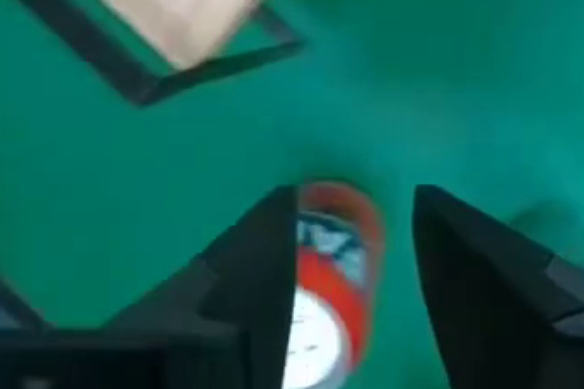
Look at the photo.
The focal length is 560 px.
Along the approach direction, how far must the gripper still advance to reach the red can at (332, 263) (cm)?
~10.1 centimeters.
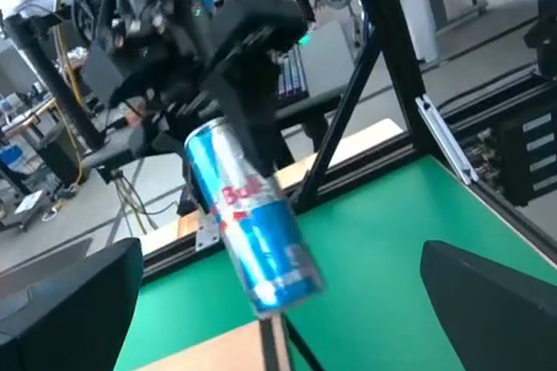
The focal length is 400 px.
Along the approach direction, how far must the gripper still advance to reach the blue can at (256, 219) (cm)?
~14.4 centimeters.
